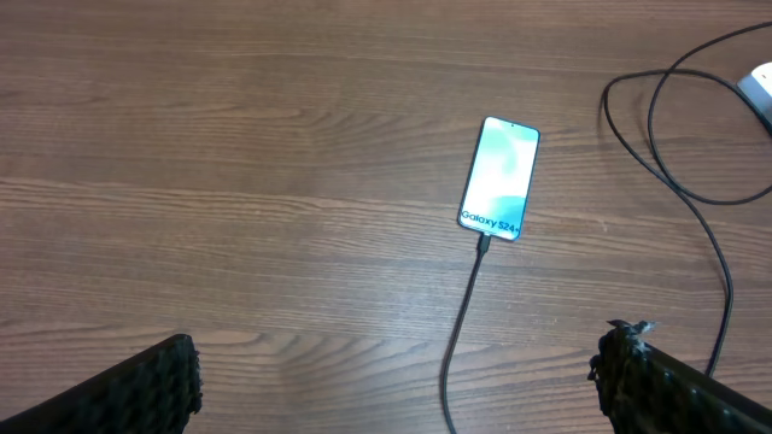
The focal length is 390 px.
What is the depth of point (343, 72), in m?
0.537
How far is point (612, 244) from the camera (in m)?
0.476
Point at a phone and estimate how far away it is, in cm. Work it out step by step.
Pixel: (491, 212)
Edge pixels: (471, 170), (528, 185)
Size in the image = sqrt((528 - 471)^2 + (185 - 170)^2) = 59 px
Actual size: about 7.3 cm
Distance = focal length * actual size / size in the image = 390 * 7.3 / 59 = 48.3 cm
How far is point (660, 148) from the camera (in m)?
0.522
